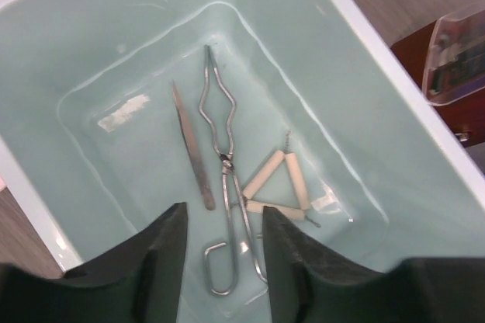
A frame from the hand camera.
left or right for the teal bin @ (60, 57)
left
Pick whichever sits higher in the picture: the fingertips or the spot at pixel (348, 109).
the spot at pixel (348, 109)
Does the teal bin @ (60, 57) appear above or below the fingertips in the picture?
above
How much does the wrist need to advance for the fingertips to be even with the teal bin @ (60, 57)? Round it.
approx. 0.13m
